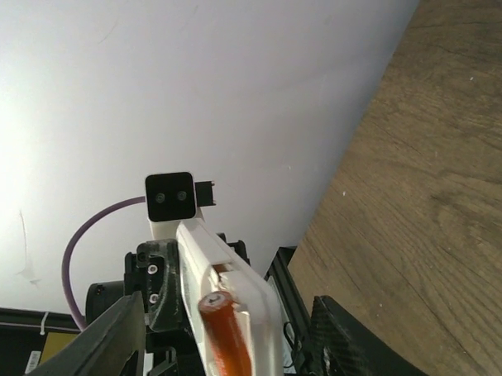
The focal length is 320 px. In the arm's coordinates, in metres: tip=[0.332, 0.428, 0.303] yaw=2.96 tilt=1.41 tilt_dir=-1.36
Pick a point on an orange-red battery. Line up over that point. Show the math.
Orange-red battery: pixel (227, 342)
Spot straight below the gripper: (241, 314)
Gap right in the picture ≈ -0.003 m
Gap up in the picture ≈ -0.008 m
Picture right, in the arm's axes = (cos(yaw), sin(yaw)) = (cos(2.96), sin(2.96)) = (-0.984, 0.181)
Picture up, in the arm's axes = (-sin(yaw), cos(yaw)) = (-0.181, -0.984)
Move = gap right · picture right + gap up · picture up = -0.003 · (-0.984, 0.181) + (-0.008) · (-0.181, -0.984) = (0.004, 0.007) m
Target = tip + move = (0.332, 0.428) + (0.004, 0.007) = (0.336, 0.435) m
Distance to move = √(0.004² + 0.007²) = 0.008 m
Already lined up (within 0.02 m)? 0.008 < 0.02, so yes
